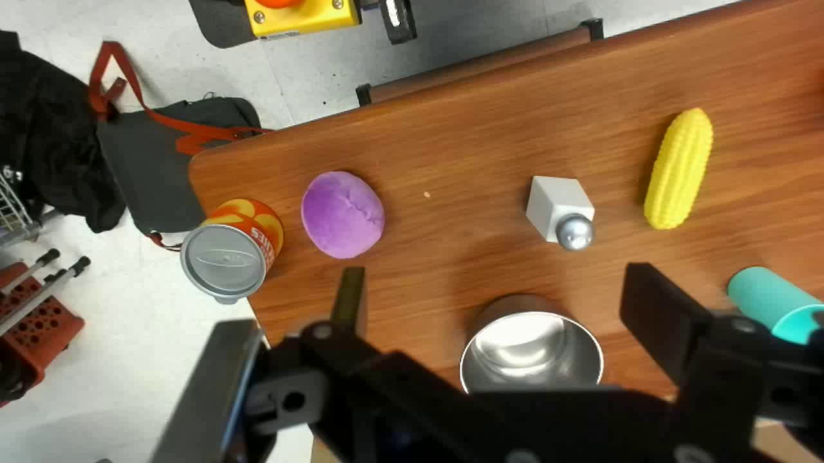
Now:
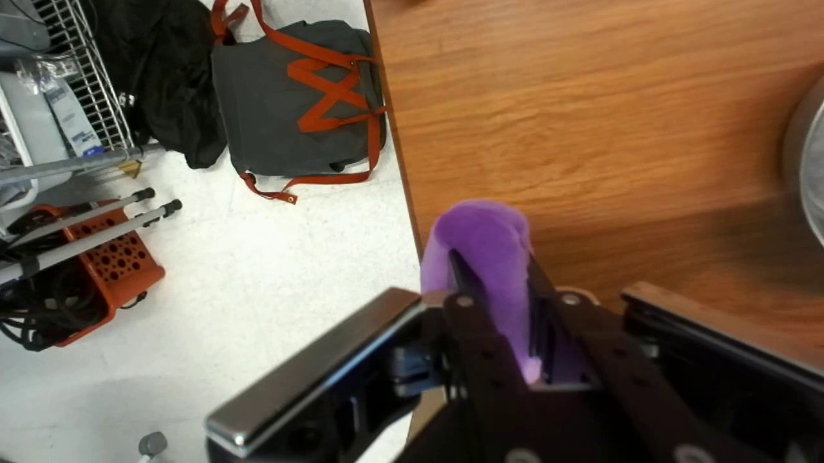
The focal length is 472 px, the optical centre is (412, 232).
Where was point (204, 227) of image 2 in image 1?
[116, 278]
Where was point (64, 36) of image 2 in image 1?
out of view
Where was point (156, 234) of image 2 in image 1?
[68, 289]
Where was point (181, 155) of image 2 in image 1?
[82, 218]
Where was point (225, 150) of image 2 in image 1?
[126, 211]
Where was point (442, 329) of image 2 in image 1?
on the gripper
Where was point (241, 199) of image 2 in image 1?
[149, 251]
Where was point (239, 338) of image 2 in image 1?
[168, 368]
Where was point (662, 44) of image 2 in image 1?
[404, 299]
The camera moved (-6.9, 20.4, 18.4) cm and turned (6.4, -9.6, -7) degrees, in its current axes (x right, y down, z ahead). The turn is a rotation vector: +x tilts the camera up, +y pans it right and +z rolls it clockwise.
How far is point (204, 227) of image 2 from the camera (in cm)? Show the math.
Same point in image 1: (116, 278)
Lens distortion: small
With the camera's turn undone = (116, 278) rotated by (-6.4, 9.6, 7) degrees = (208, 296)
Parallax in y = 296 − 227 = 69 px
Pixels from centre = 296 − 232 = 64 px
Depth = (focal length × move down − pixels from centre × move ahead) ÷ parallax = (472 × 20.4 − 64 × 18.4) ÷ 69 = (9628.8 − 1177.6) ÷ 69 = 8451.2 ÷ 69 = 122.5 cm
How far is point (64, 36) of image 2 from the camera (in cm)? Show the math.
Same point in image 1: out of view, so can't triangulate
Depth by eye ≈ 101.6 cm
